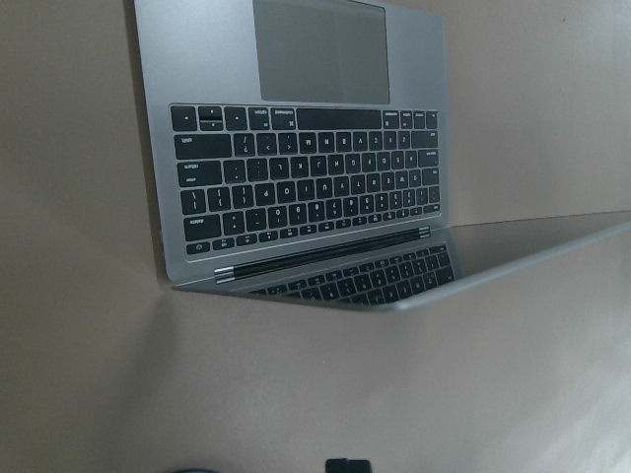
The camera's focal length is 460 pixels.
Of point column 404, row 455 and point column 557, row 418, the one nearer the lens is point column 404, row 455.
